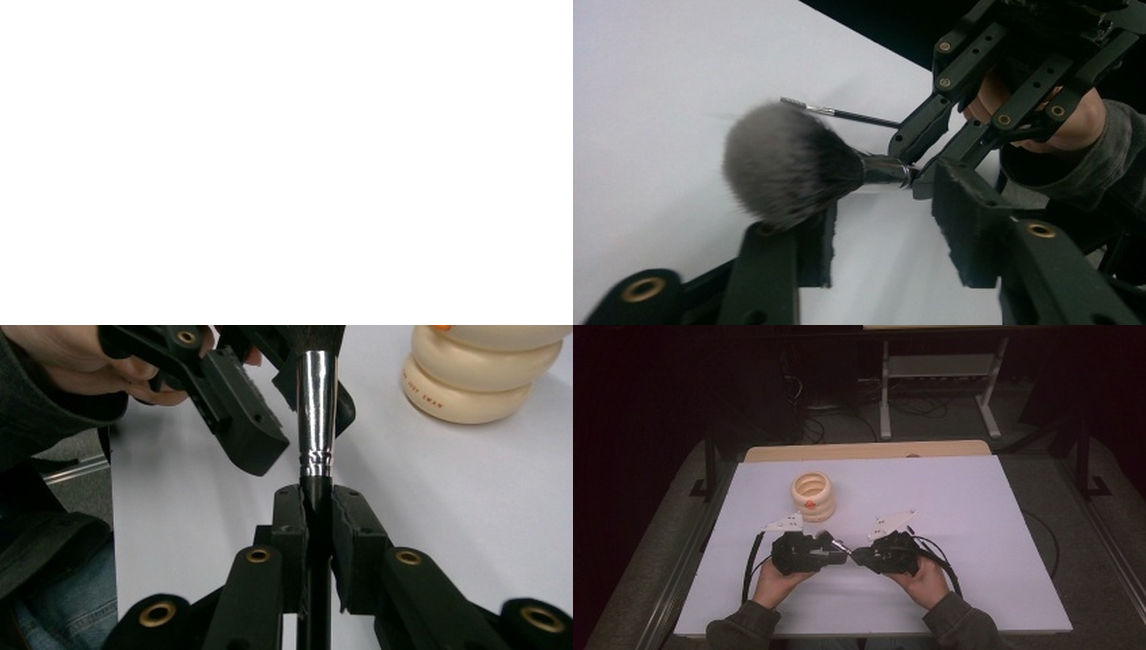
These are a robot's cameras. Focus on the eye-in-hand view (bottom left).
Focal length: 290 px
Work out how far the point at (568, 458) is from the camera's viewpoint. I need it in centimeters. No need to be exact. -> That's 22cm.
How far does the point at (351, 567) lie from the point of view of this shot, in centimeters? No need to be exact. -> Estimated at 7cm.
When you look at this photo, can you tell me which of the two, the point at (171, 547) or the makeup brush @ (315, 412), is positioned farther away from the camera that took it? -> Looks like the point at (171, 547).
depth of the point at (466, 459) relative to the point at (564, 534), how much more
I need it in centimeters. No need to be exact. -> Looks like 4cm.
From the camera's point of view, which is nearer: the point at (286, 520) or the point at (366, 469)? -> The point at (286, 520) sits closer.
Say how far the point at (351, 567) is from the makeup brush @ (315, 412). I need it in centimeters. No need to be exact. -> approx 5cm
